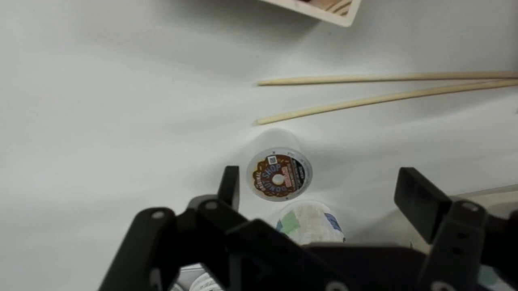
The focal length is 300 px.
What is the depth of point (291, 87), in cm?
23.5
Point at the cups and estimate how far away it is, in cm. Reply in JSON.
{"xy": [309, 222], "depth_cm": 26.0}
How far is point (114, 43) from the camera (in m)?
0.218
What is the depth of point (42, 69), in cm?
22.7
